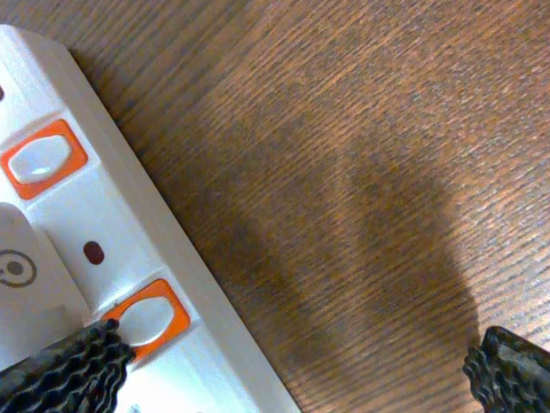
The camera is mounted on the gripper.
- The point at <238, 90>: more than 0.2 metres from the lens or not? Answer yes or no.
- No
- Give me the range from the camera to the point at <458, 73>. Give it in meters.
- Roughly 0.093 metres
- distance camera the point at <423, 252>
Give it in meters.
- Roughly 0.100 metres
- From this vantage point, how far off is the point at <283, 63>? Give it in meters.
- Roughly 0.109 metres
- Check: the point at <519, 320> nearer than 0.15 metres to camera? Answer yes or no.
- Yes
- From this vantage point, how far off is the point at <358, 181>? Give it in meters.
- Roughly 0.104 metres
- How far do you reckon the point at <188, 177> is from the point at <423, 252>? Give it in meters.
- Roughly 0.076 metres
